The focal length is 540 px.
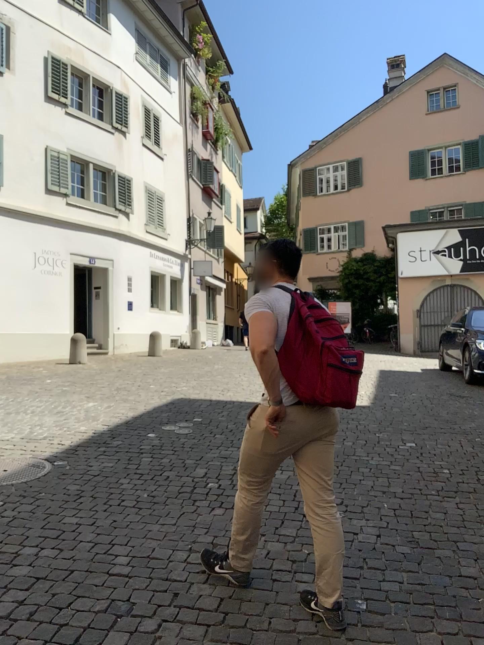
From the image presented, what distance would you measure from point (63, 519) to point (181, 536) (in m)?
0.84

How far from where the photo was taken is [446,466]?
449 cm

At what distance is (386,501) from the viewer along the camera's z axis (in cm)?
375

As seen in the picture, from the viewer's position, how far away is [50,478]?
4.21 metres

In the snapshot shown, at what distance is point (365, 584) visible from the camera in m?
2.68

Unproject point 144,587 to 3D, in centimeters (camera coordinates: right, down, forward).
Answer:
(-49, 132, 267)

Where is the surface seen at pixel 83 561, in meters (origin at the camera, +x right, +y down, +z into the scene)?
(-0.87, 1.31, 2.92)

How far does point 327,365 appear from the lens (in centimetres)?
229

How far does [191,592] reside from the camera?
2.62 meters

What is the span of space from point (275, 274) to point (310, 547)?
66.4 inches

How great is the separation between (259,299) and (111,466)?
2742 mm

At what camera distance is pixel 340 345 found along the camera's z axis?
2.36 metres

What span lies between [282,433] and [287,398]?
6.9 inches

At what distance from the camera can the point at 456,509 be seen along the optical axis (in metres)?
3.61

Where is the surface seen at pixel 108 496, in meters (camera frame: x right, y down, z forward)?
(-0.96, 1.26, 3.85)

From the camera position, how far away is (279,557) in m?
2.98
